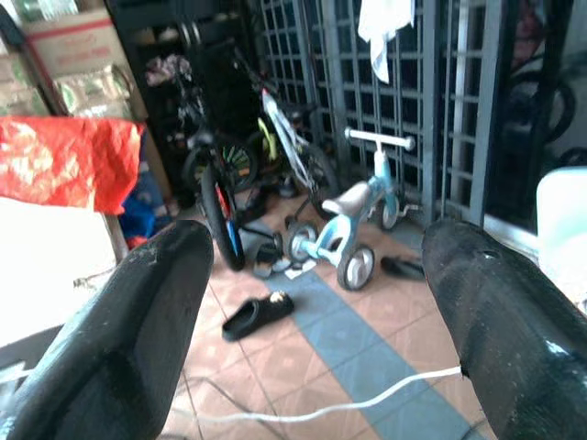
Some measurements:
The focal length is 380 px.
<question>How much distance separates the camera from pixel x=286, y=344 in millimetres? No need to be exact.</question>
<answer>1182 millimeters</answer>
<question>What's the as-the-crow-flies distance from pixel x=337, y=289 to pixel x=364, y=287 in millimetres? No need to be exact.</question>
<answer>95 millimeters</answer>
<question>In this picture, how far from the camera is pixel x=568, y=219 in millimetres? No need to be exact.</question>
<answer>559 millimeters</answer>
